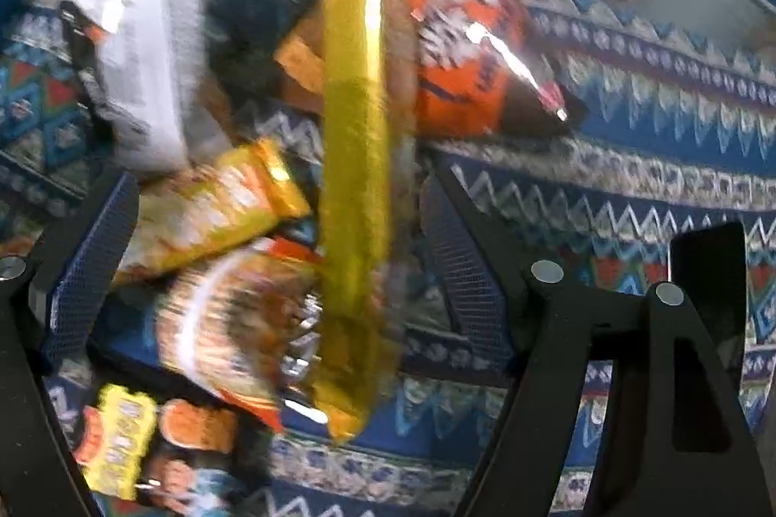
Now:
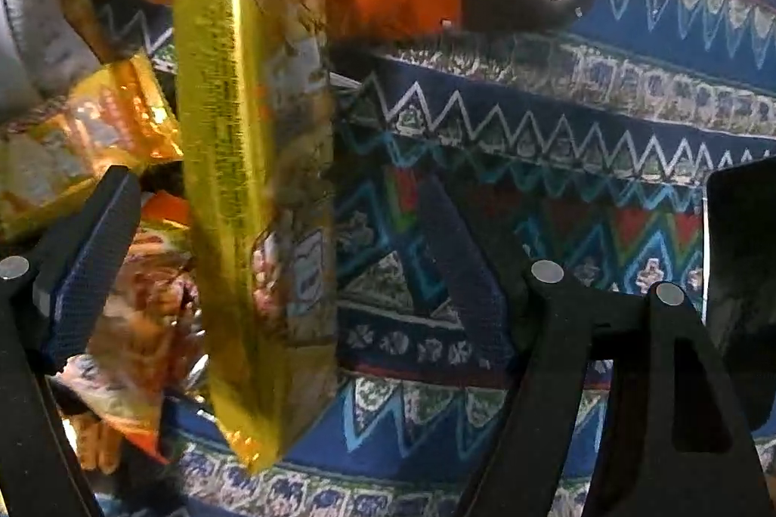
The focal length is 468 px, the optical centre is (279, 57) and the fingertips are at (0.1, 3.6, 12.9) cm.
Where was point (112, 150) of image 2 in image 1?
[249, 208]
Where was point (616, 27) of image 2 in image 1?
[605, 126]
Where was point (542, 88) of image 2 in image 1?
[547, 171]
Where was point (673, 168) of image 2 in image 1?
[644, 230]
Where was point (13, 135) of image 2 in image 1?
[167, 193]
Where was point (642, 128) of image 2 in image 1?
[621, 201]
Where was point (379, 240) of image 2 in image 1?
[426, 277]
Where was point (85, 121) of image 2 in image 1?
[228, 186]
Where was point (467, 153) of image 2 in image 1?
[491, 216]
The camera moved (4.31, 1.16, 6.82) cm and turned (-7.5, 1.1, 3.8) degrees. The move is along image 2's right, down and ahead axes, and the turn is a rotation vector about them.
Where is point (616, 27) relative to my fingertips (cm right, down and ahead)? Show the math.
Match in image 1: (605, 126)
Lens distortion: too large to triangulate
Depth by eye ≈ 17.4 cm
Right of the camera ≈ 15.6 cm
Down from the camera ≈ -1.4 cm
Offset = (right, down, depth) - fingertips = (15.6, -1.4, 17.4) - (0.1, 3.6, 12.9) = (15.5, -5.0, 4.5) cm
Between the fingers? no
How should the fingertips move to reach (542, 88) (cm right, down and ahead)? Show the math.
Match in image 1: (547, 171)
Lens distortion: too large to triangulate
Depth by eye ≈ 17.8 cm
Right of the camera ≈ 11.4 cm
Down from the camera ≈ 1.3 cm
Offset = (right, down, depth) - fingertips = (11.4, 1.3, 17.8) - (0.1, 3.6, 12.9) = (11.3, -2.3, 4.9) cm
Between the fingers? no
